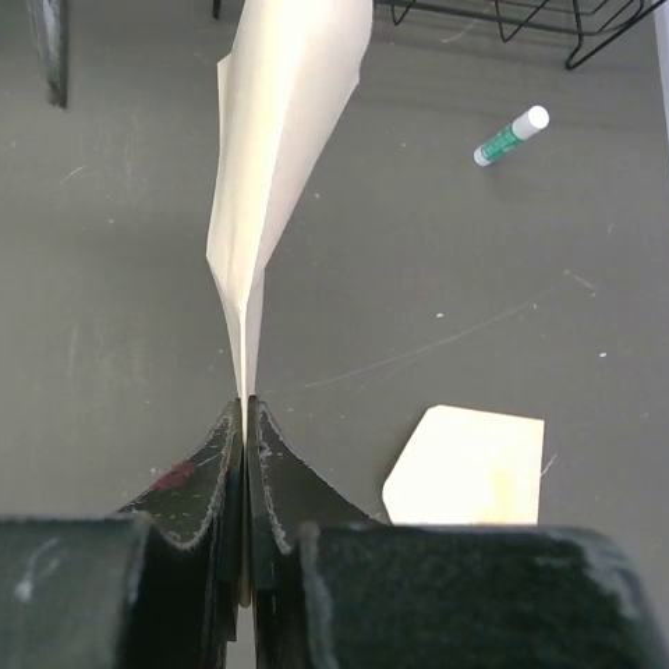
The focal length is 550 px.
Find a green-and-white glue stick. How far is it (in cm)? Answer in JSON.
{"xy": [531, 121], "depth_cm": 46.6}
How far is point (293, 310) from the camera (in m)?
0.48
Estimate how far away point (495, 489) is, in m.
0.51
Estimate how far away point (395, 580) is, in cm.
3.2
